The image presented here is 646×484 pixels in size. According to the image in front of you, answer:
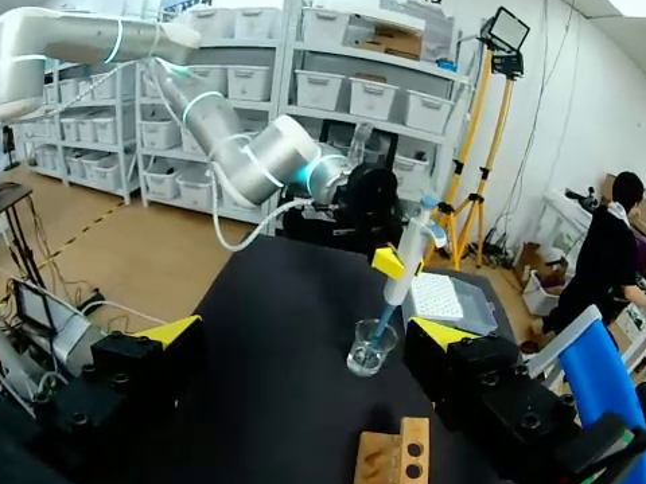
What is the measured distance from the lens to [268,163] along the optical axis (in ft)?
1.457

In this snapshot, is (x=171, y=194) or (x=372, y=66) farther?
(x=171, y=194)

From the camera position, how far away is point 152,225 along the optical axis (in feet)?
6.321

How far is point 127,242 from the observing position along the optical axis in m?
1.701

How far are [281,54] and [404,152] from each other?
114.6cm

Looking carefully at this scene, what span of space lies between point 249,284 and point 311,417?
1.008ft

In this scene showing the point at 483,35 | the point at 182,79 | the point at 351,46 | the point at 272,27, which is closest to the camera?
the point at 182,79

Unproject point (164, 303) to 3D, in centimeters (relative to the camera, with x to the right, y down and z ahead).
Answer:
(-86.6, 35.3, 137.3)

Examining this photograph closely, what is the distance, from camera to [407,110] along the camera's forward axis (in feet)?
5.121

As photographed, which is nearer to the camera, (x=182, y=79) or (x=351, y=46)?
(x=182, y=79)

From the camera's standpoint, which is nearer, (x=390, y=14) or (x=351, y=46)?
(x=390, y=14)

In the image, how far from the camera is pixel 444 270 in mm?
719

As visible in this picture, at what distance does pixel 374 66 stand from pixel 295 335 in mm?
1966

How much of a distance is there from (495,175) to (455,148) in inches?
31.60

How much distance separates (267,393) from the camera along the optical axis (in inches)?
14.99

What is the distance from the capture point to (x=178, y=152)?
6.026 ft

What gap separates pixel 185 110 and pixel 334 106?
50.56 inches

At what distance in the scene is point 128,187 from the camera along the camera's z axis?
2.076 m

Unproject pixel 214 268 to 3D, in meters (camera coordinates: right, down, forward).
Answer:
(-0.676, 0.171, 1.689)

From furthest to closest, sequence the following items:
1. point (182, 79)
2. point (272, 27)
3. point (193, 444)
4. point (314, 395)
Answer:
point (272, 27) > point (182, 79) > point (314, 395) > point (193, 444)

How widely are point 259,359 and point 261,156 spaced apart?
33.4 centimetres

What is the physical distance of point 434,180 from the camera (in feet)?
6.709

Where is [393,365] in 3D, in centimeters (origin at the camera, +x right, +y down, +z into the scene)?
(12.6, 21.7, 45.7)
